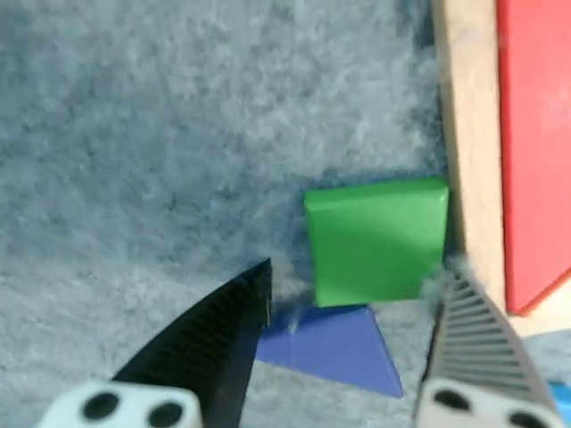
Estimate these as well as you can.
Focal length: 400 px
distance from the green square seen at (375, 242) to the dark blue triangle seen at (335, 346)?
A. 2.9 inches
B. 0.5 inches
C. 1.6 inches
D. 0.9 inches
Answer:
C.
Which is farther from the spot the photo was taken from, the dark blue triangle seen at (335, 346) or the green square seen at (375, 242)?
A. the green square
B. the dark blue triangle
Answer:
B.
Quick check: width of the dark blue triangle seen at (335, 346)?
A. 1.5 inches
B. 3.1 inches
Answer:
A.
